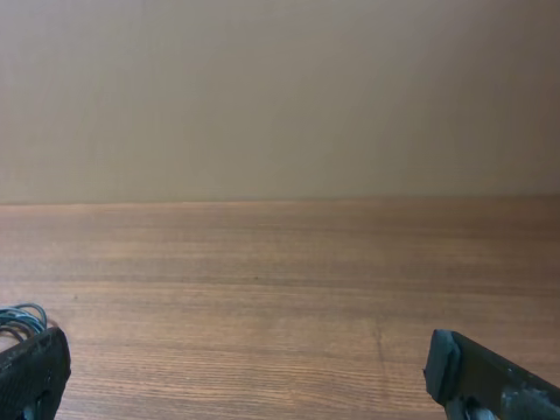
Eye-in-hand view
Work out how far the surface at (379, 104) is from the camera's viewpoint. The depth is 0.566m.
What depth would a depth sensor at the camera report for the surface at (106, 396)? Roughly 0.295m from the viewpoint.
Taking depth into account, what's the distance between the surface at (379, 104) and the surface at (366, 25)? Around 0.110m.
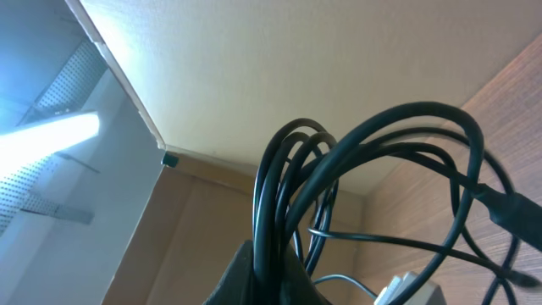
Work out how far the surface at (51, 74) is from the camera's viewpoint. The depth is 2.017m.
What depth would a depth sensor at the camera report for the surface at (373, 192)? Roughly 0.888m from the viewpoint.
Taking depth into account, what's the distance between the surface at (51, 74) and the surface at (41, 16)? Around 0.389m.
